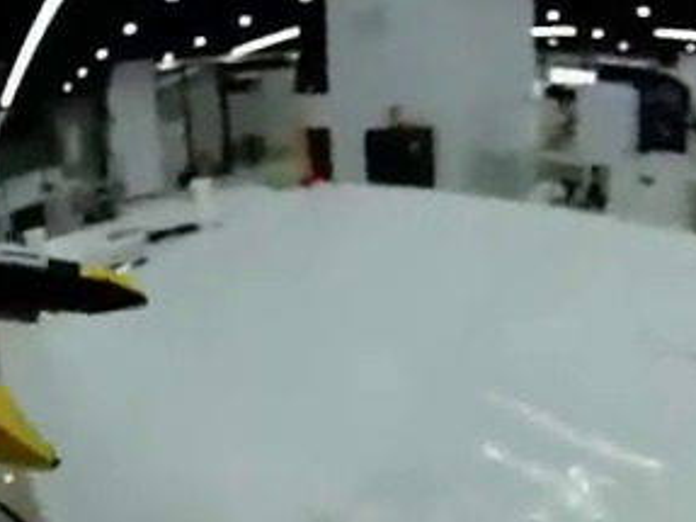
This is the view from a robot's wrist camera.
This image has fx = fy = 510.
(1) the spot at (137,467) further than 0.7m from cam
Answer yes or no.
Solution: no
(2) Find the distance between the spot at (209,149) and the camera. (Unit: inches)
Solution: 211.7in
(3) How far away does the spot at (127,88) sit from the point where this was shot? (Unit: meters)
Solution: 5.021m
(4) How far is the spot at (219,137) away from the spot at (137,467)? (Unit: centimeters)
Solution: 536.8cm
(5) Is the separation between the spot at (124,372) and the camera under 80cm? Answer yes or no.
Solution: yes
